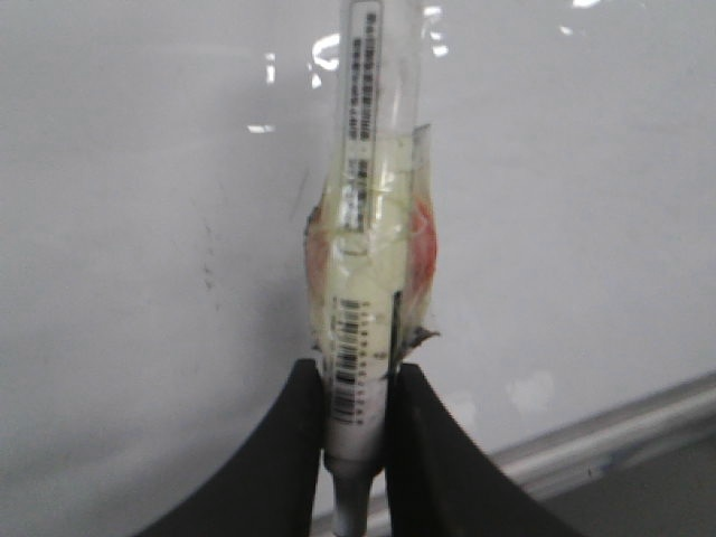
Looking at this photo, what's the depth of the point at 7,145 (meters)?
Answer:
0.14 meters
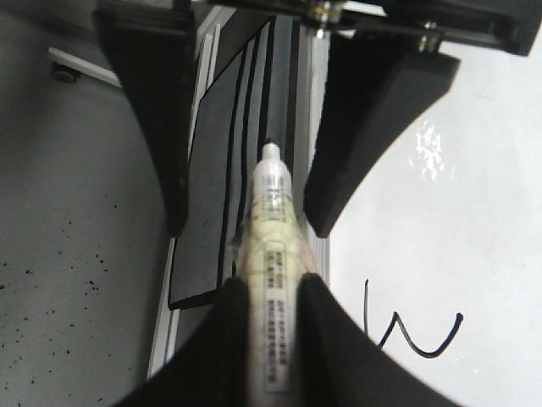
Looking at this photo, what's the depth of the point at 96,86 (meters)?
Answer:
1.15 meters
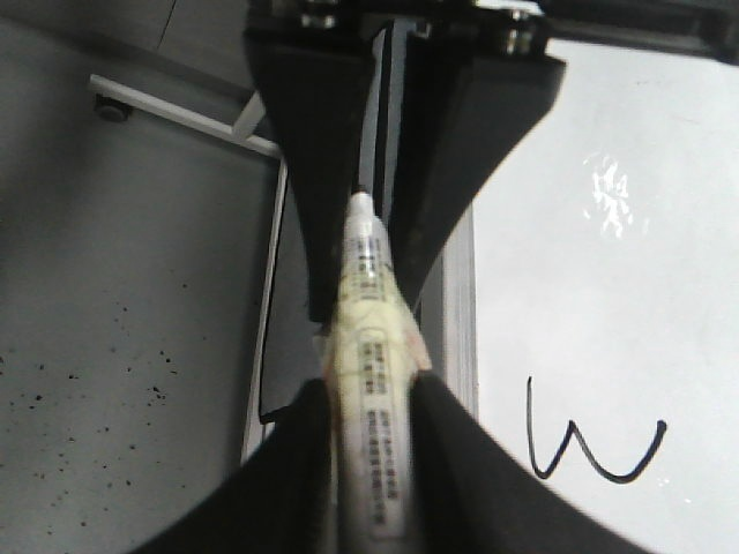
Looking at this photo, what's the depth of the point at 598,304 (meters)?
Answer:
0.31 meters
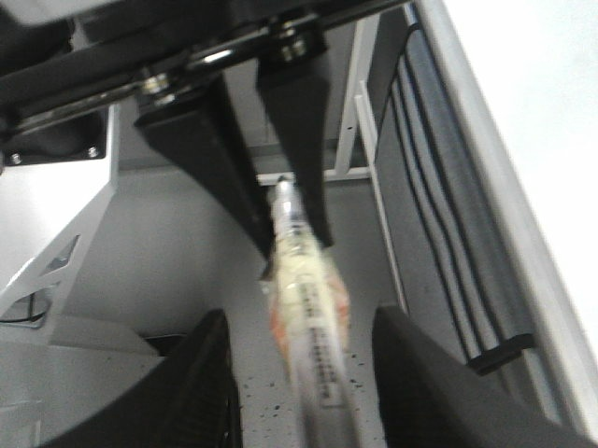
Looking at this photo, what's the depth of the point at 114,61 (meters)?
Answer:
0.13 meters
